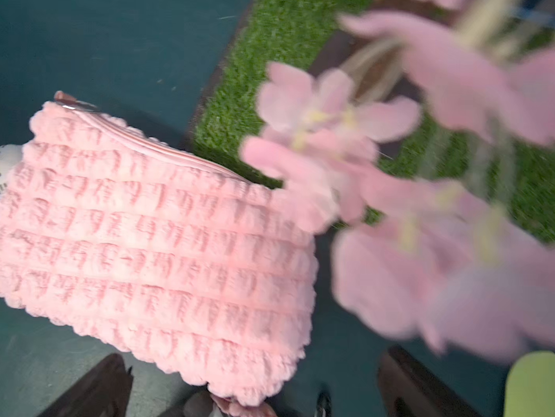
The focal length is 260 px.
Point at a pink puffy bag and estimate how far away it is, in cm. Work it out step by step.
Position in the image: (138, 246)
Endpoints: (7, 187), (310, 318)
Apparent size = √((310 − 7)² + (318 − 187)²) = 330 px
Physical size ≈ 28.0 cm
Distance = focal length × physical size ÷ apparent size = 260 × 28.0 ÷ 330 = 22.1 cm
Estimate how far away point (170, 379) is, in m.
0.250
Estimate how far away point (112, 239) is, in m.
0.222
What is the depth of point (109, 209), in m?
0.226
